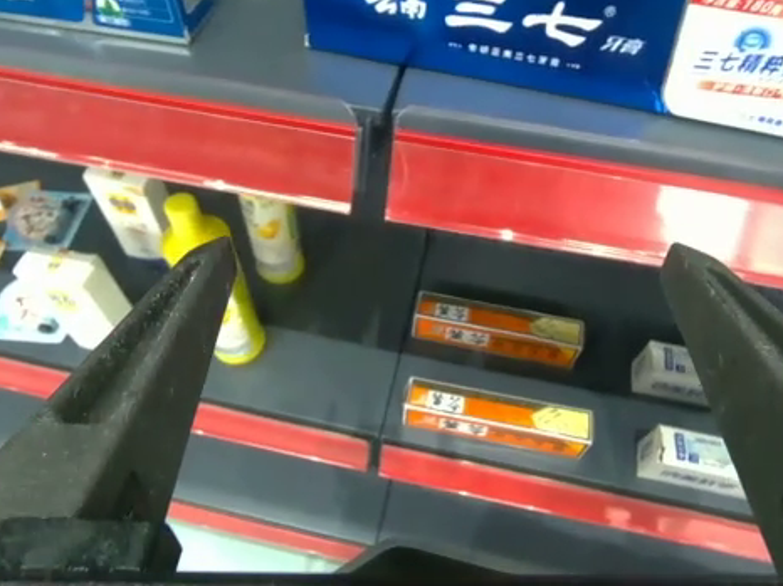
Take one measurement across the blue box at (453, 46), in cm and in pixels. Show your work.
Physical size ≈ 15.7 cm
Opposite edges: (311, 46), (674, 46)
Size in the image = 674 - 311 = 363 px
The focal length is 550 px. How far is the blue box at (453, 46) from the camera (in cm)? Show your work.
Distance from the camera = focal length × physical size / size in the image = 550 × 15.7 / 363 = 23.8 cm
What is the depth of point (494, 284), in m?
0.680
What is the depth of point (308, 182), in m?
0.249
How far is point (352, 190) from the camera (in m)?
0.247
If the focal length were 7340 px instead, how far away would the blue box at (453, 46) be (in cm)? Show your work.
Distance from the camera = focal length × physical size / size in the image = 7340 × 15.7 / 363 = 317.5 cm
